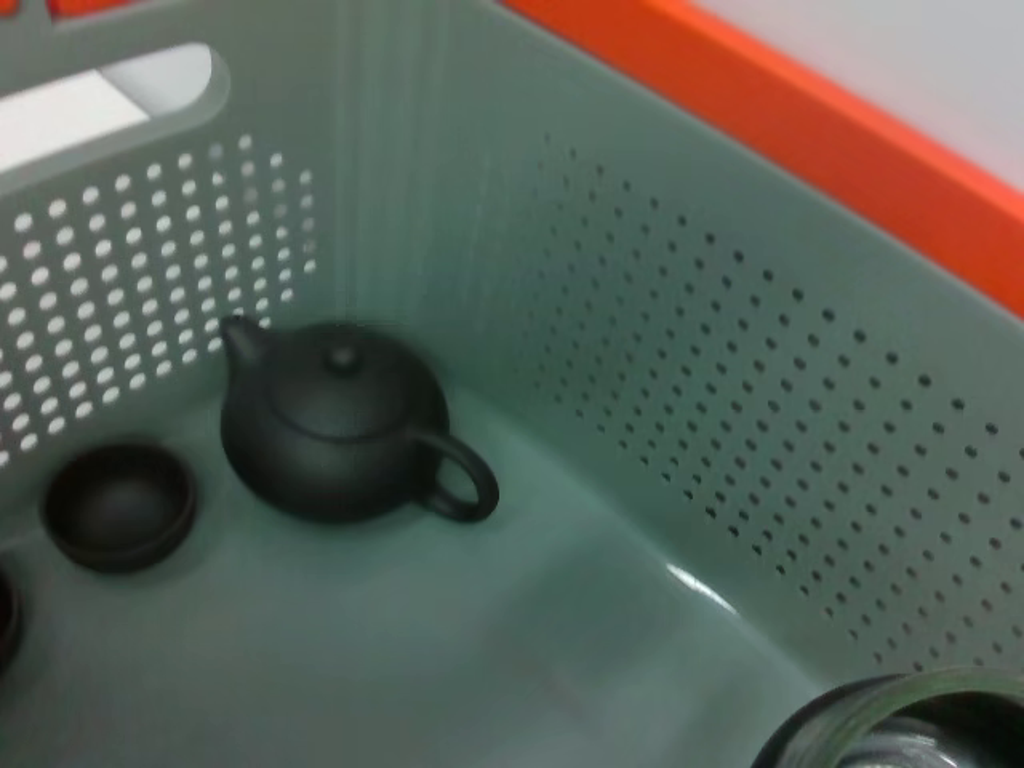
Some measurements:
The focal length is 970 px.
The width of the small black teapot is eight centimetres.
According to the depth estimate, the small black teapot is thirty-two centimetres from the camera.
